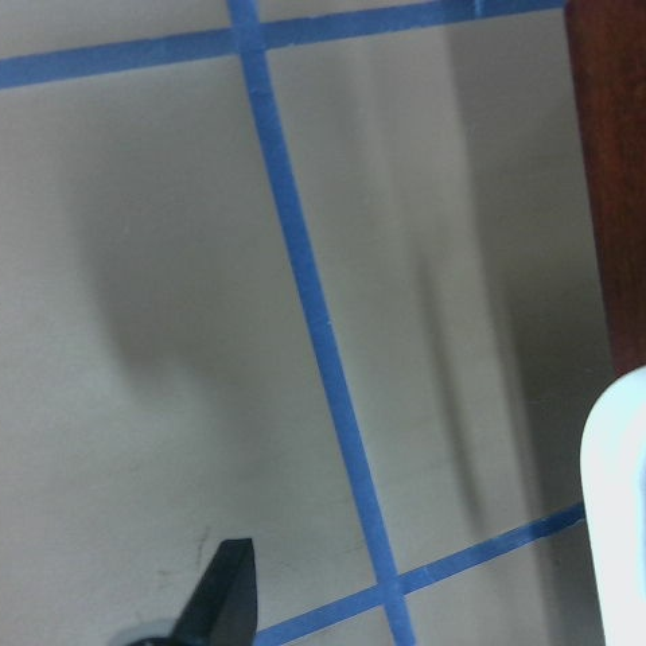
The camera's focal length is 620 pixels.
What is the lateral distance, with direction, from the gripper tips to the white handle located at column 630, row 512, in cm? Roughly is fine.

Just about 4 centimeters right.

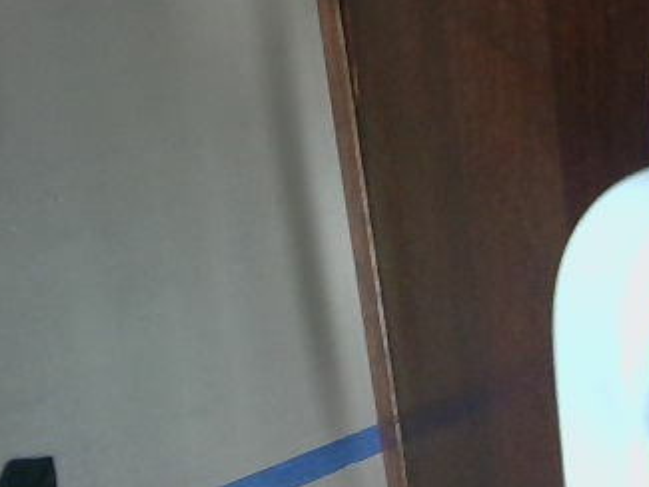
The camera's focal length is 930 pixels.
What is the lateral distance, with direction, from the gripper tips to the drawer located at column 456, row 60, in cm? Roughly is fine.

Just about 3 centimeters right.

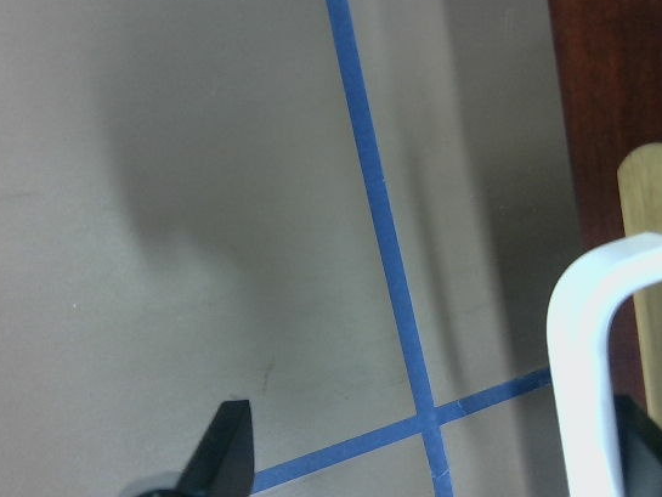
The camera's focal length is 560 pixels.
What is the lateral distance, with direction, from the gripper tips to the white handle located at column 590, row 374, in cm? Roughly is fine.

Just about 4 centimeters right.

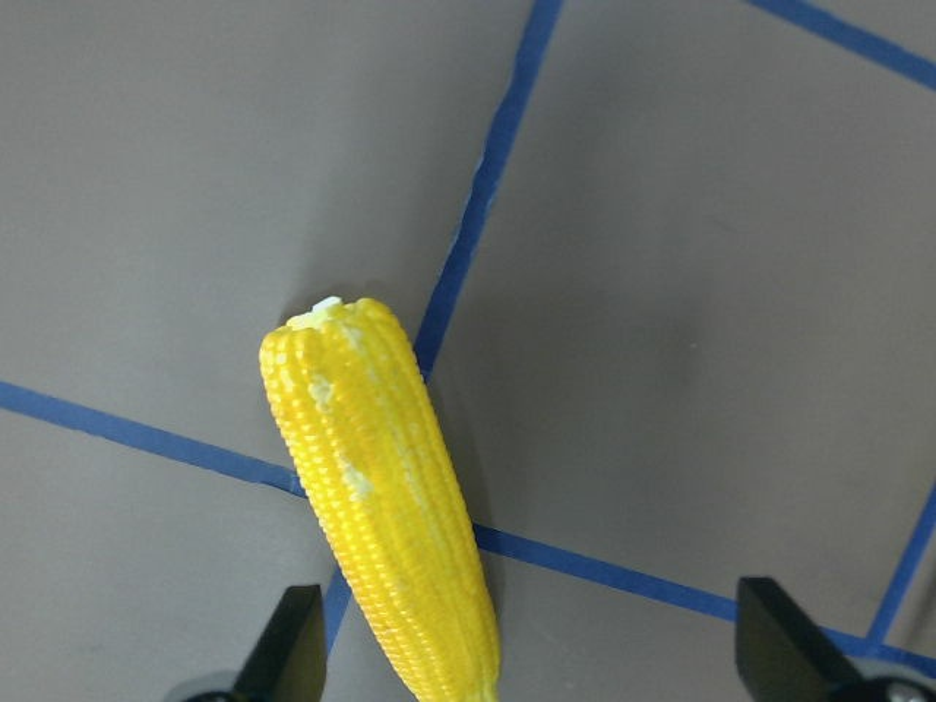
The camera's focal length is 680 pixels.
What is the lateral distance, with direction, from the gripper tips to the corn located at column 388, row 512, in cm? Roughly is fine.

Just about 4 centimeters left.

